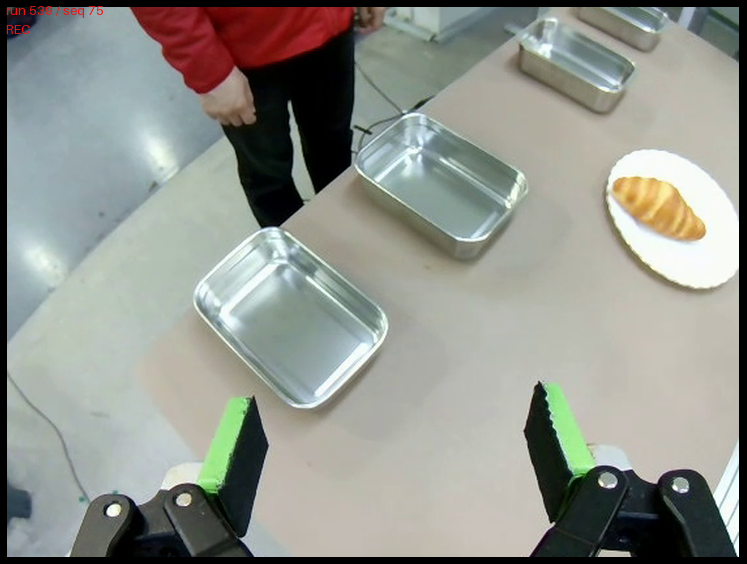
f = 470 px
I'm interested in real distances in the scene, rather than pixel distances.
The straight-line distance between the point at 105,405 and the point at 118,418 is 0.07 metres.
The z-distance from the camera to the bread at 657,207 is 0.52 metres.
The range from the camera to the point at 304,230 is 0.57 metres.
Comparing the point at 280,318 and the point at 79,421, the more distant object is the point at 79,421.
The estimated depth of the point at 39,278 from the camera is 1.61 metres.
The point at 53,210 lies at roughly 1.76 metres from the camera.
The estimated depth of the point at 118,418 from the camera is 1.35 metres.
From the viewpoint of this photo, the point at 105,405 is 1.37 metres away.
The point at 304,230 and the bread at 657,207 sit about 0.44 metres from each other.
